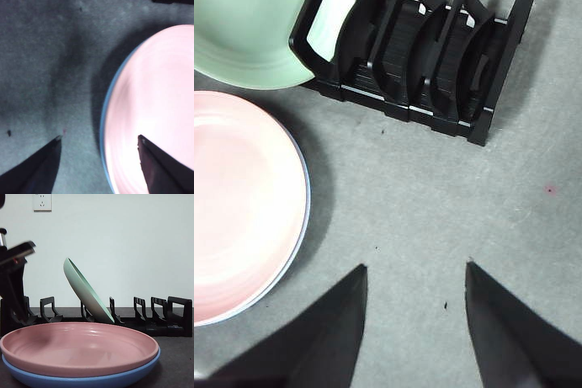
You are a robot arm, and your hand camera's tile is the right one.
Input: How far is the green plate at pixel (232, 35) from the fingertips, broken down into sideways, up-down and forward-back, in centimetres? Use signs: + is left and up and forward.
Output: 15.3, 7.4, 23.9
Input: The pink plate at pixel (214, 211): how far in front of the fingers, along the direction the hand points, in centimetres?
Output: 21.2
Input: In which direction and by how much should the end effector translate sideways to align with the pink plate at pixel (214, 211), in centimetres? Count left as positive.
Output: 18.3
